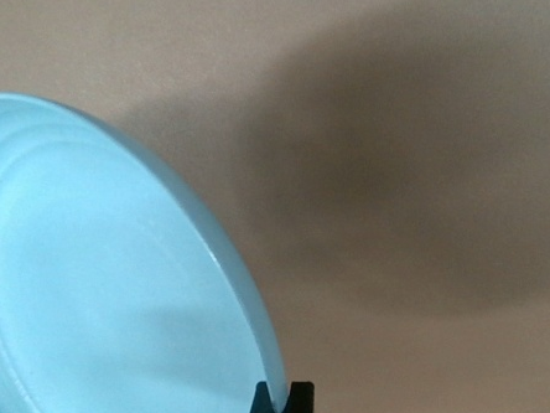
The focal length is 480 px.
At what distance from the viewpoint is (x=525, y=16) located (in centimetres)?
24.4

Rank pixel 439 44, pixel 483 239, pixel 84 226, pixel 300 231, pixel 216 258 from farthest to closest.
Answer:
1. pixel 300 231
2. pixel 483 239
3. pixel 439 44
4. pixel 84 226
5. pixel 216 258

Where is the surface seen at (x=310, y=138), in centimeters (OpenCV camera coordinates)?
(2.3, -4.4, 31.3)

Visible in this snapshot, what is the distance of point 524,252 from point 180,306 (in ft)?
0.712

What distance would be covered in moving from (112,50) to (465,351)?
0.325 metres

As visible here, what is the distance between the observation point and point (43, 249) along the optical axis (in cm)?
21.9

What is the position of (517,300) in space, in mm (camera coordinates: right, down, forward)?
(161, 62, 302)

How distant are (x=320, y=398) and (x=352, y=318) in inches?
3.48

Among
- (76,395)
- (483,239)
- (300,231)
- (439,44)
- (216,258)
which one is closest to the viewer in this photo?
(216,258)

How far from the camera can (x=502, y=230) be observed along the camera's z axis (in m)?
0.289

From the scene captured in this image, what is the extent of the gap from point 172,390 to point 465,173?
20.4 centimetres

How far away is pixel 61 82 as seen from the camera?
36.6 centimetres

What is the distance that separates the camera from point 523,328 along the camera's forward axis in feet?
1.009

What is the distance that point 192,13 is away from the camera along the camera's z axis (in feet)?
1.020

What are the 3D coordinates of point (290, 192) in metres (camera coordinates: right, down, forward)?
(0.011, -0.009, 0.332)

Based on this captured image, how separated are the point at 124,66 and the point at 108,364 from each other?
0.674 feet

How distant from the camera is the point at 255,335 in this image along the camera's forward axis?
14.7 cm

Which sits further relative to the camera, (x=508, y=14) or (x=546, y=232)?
(x=546, y=232)

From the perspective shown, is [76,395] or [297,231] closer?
[76,395]

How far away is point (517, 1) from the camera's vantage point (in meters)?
0.244

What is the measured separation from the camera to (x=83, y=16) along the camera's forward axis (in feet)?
1.115

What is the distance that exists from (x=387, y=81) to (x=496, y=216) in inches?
4.22

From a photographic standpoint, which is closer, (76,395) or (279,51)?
(76,395)
